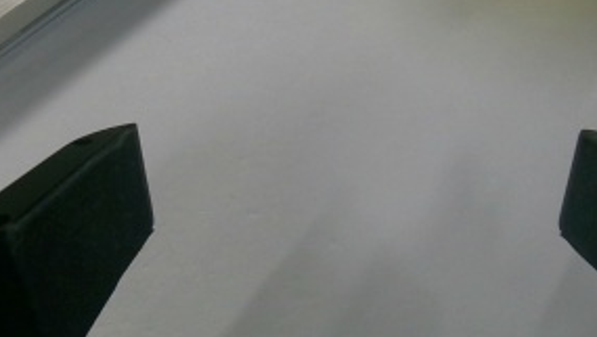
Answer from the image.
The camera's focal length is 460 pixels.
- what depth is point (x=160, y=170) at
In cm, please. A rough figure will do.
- Its depth is about 16 centimetres.
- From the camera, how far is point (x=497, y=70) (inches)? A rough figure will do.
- That's 6 inches.
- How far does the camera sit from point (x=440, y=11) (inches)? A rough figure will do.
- About 7 inches from the camera.
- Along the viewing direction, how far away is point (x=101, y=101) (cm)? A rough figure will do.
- Close to 19 centimetres.
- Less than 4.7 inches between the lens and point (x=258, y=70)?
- No.
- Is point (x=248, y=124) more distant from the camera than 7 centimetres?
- Yes.
